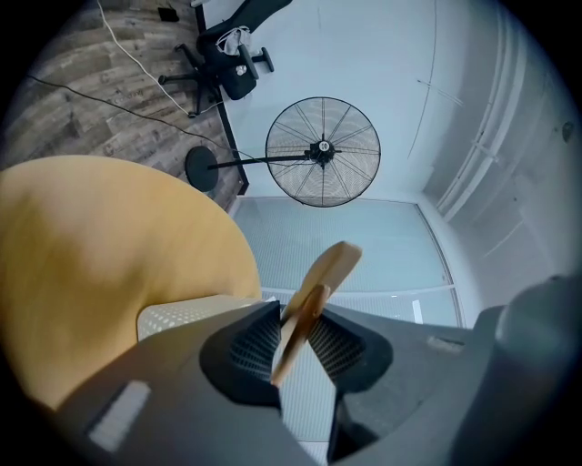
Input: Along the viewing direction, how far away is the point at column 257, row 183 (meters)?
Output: Approximately 1.677 m.
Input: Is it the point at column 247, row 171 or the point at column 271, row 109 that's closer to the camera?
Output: The point at column 271, row 109.
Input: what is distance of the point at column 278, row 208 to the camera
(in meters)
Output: Approximately 1.428 m.
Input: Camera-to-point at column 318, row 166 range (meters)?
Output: Approximately 0.853 m.
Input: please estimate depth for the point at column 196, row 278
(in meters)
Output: Approximately 0.226 m.
